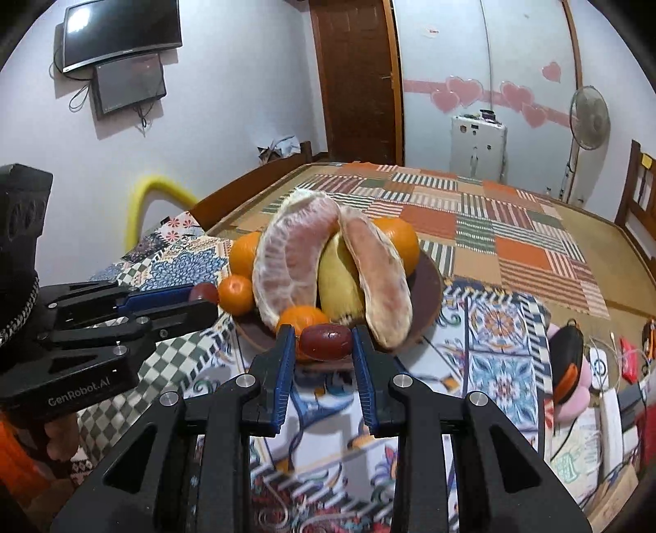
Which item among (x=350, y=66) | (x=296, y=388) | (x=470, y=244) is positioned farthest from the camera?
(x=350, y=66)

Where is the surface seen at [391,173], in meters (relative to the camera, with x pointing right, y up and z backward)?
(0.324, 0.450, -1.069)

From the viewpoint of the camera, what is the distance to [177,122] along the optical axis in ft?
3.632

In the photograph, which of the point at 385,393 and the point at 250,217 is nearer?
the point at 385,393

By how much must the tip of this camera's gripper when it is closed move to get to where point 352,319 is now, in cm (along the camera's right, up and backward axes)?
(2.1, 0.4, -4.1)

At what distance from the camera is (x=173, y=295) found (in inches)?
5.74

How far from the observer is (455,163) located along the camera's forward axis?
1.384 m

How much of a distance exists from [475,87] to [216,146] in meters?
1.897

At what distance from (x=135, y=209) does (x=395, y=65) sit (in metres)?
1.955

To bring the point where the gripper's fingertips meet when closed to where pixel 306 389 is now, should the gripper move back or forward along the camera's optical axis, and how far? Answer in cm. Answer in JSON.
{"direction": "forward", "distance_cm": 4.2}

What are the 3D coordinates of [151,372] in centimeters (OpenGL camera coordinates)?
(-15.9, -9.4, -18.6)

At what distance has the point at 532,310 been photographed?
0.619 ft

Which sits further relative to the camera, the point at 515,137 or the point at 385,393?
the point at 515,137

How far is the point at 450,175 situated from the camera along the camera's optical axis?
1029mm

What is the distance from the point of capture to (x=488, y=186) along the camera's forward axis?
0.922 metres

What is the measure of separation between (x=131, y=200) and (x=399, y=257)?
4.444 ft

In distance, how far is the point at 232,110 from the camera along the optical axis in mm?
1451

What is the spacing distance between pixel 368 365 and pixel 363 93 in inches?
108.65

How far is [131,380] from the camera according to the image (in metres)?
0.076

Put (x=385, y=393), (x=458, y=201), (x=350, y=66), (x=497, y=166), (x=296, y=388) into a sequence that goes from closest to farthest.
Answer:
(x=385, y=393), (x=296, y=388), (x=458, y=201), (x=497, y=166), (x=350, y=66)

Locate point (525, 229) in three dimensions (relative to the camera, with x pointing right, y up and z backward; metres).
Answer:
(0.678, 0.142, -0.630)

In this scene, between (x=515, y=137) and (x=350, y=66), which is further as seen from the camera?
(x=350, y=66)

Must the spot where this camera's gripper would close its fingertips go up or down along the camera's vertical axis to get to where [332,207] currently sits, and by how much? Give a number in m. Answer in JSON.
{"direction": "up", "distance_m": 0.086}

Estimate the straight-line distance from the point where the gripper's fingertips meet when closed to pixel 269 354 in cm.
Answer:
4.0

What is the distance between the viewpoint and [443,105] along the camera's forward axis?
4.690 ft

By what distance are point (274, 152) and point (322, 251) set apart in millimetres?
1845

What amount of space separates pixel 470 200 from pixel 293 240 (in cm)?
88.9
